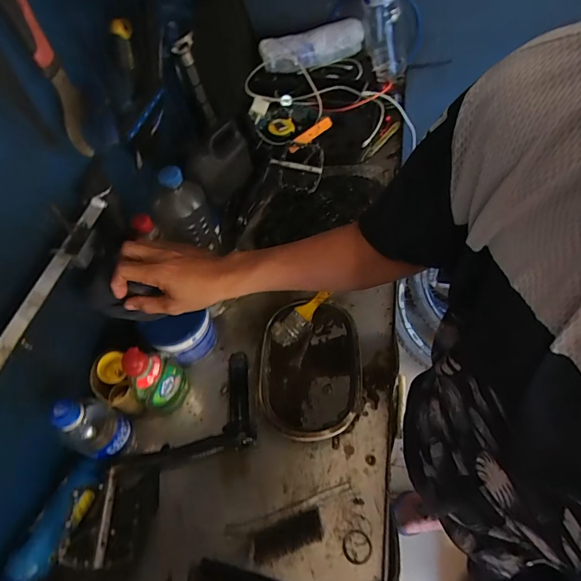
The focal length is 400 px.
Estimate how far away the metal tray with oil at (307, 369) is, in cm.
61.4
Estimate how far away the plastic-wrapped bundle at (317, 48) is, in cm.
96.5
